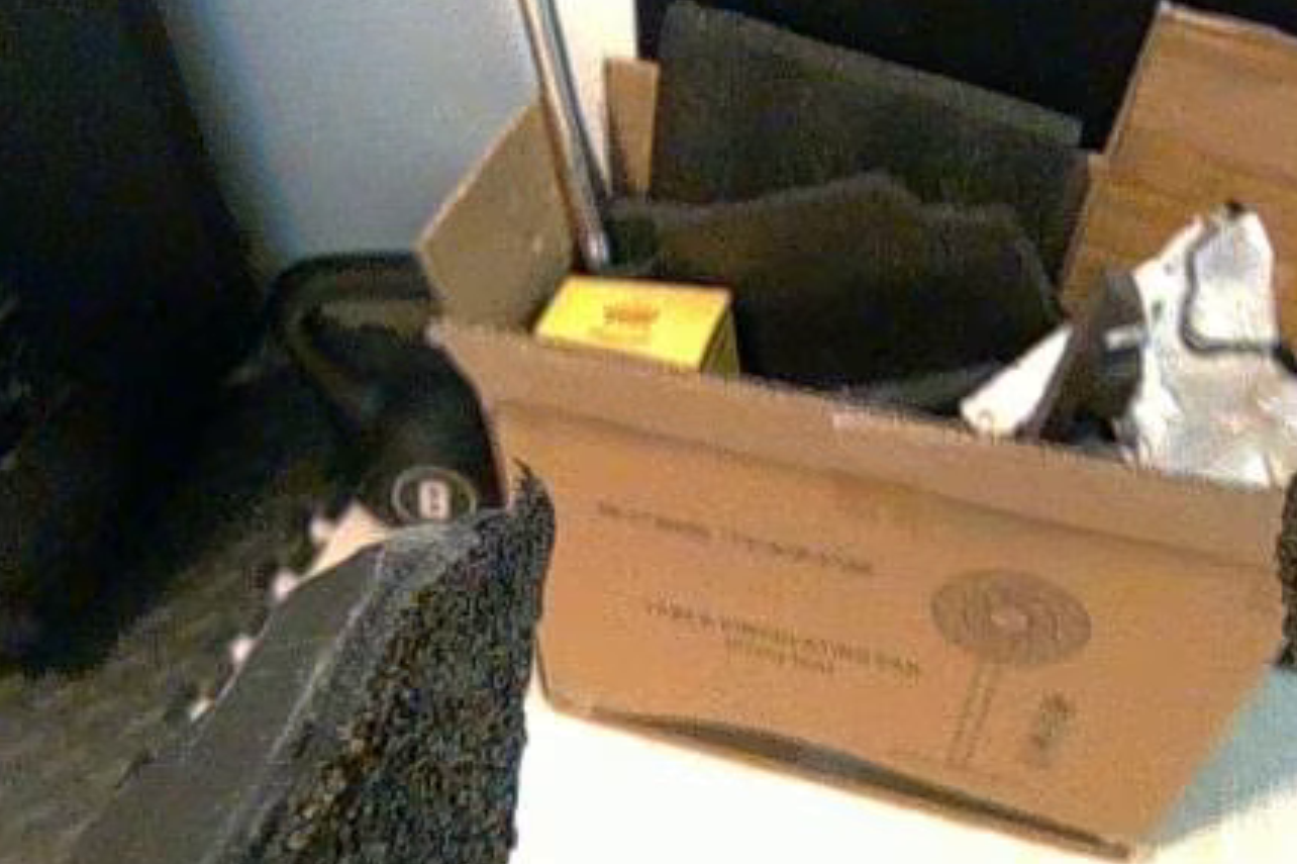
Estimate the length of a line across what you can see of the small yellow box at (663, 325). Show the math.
Real size ≈ 10.1 cm
Edge pixels: (541, 315), (732, 331)
Size in the image = √((732 − 541)² + (331 − 315)²) = 192 px
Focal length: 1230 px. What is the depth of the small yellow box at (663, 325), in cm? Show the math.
Depth = focal length × real size ÷ size in the image = 1230 × 10.1 ÷ 192 = 64.7 cm
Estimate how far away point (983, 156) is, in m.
0.637
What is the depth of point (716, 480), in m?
0.611
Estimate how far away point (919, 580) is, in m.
0.634
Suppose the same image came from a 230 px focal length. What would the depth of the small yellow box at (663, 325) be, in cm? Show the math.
Depth = focal length × real size ÷ size in the image = 230 × 10.1 ÷ 192 = 12.1 cm
